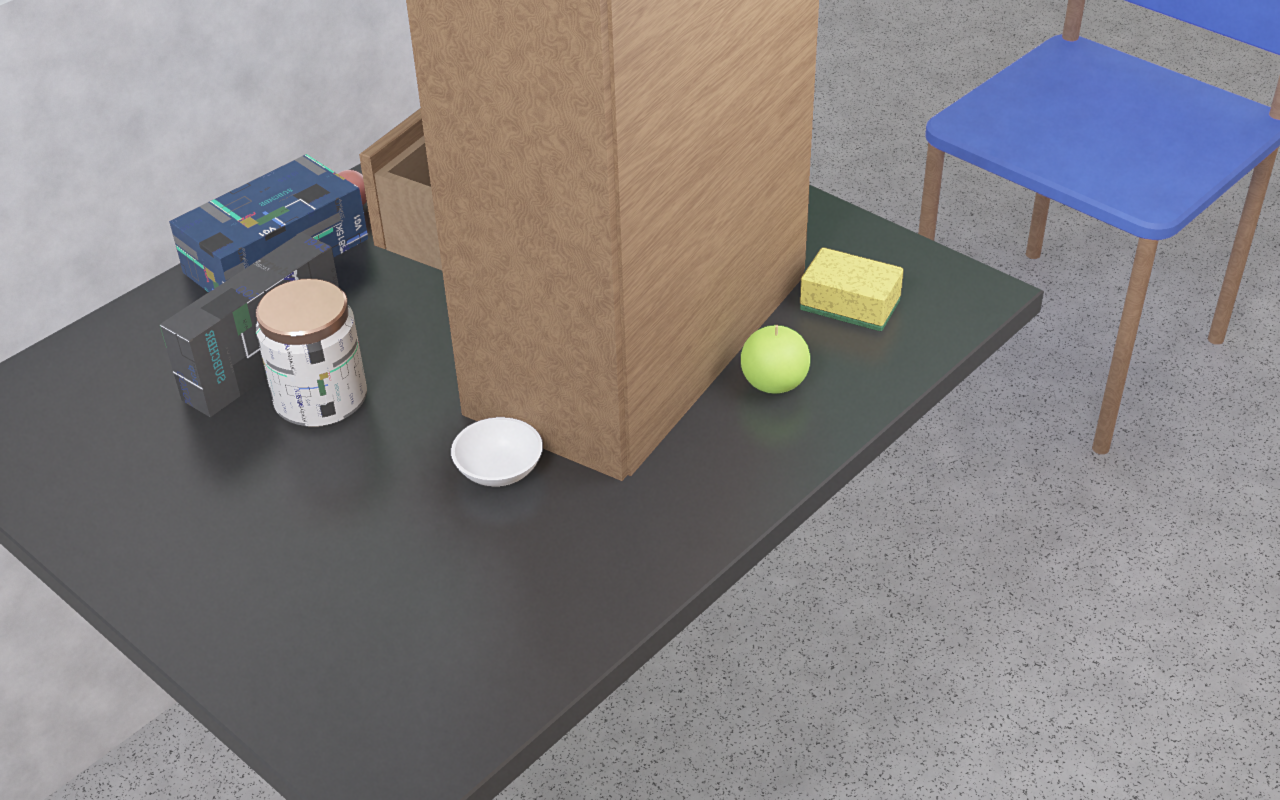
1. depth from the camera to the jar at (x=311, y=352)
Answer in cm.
Close to 138 cm.
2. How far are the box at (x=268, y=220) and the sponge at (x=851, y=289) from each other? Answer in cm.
About 58 cm, straight-line.
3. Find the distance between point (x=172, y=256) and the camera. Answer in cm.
Close to 191 cm.
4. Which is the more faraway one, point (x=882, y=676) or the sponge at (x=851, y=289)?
Point (x=882, y=676) sits farther back.
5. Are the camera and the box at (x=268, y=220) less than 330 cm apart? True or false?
True.
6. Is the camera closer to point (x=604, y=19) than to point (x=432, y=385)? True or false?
True.
